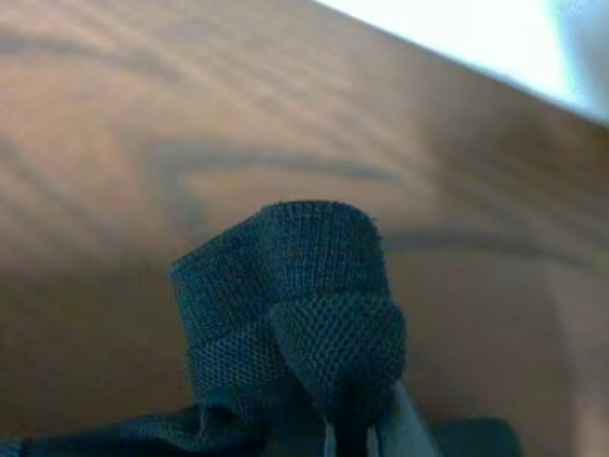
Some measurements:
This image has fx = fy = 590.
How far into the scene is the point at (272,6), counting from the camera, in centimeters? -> About 27.1 cm
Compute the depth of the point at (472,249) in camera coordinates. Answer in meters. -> About 0.244 m
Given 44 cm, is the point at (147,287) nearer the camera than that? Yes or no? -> Yes
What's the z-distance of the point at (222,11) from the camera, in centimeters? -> About 27.2 cm
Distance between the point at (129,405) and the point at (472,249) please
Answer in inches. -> About 5.9 in
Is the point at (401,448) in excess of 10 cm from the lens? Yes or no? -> No
